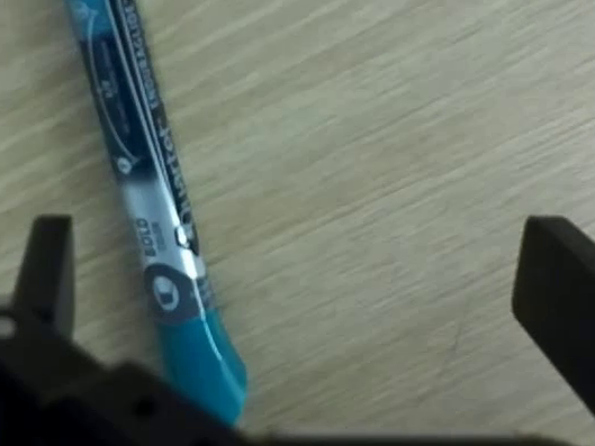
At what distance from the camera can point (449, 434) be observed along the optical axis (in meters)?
0.260

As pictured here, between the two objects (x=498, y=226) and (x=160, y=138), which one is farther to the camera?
(x=498, y=226)

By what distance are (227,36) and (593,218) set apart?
11.4 cm

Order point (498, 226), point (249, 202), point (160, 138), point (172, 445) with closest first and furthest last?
1. point (172, 445)
2. point (160, 138)
3. point (249, 202)
4. point (498, 226)

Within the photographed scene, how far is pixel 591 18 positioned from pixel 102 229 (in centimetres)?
13.3

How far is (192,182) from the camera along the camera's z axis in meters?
0.210

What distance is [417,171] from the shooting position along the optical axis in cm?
22.5

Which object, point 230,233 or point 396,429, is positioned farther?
point 396,429

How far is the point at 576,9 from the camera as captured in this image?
219 mm

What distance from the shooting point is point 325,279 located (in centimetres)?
23.0

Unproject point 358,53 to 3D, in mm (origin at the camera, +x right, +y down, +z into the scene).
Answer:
(15, -42, 208)

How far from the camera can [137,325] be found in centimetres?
22.0

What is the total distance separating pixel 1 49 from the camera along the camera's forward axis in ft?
0.601

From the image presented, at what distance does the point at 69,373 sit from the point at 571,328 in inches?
3.63

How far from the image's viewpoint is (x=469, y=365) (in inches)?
9.95

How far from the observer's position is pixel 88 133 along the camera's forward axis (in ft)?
0.644

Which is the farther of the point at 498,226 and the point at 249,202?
the point at 498,226

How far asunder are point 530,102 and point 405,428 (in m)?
0.099

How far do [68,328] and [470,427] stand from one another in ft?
0.526

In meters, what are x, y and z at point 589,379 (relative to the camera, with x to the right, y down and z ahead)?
(0.047, 0.025, 0.150)

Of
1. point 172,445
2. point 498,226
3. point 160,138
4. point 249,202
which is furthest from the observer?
point 498,226

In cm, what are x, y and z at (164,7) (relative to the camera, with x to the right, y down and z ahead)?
(-3.1, -5.1, 19.1)
